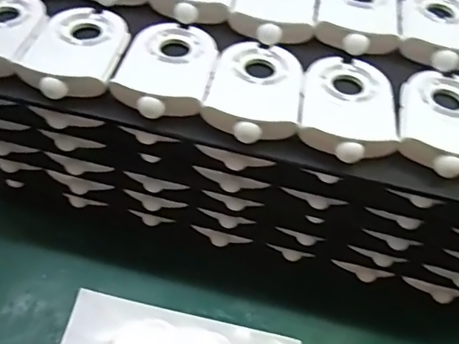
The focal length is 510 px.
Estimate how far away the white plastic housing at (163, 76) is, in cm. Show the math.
Opposite edges: (111, 79), (210, 78)
Actual span ≈ 6.4 cm
Span in the image = √((210 - 111)² + (79 - 78)²) = 99 px
Distance = focal length × actual span / span in the image = 510 × 6.4 / 99 = 33.0 cm
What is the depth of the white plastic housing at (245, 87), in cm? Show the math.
Opposite edges: (203, 100), (301, 99)
Actual span ≈ 6.2 cm
Span in the image = √((301 - 203)² + (100 - 99)²) = 98 px
Distance = focal length × actual span / span in the image = 510 × 6.2 / 98 = 32.3 cm
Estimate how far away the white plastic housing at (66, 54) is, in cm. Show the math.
Opposite edges: (19, 57), (121, 57)
Actual span ≈ 6.7 cm
Span in the image = 121 - 19 = 102 px
Distance = focal length × actual span / span in the image = 510 × 6.7 / 102 = 33.5 cm
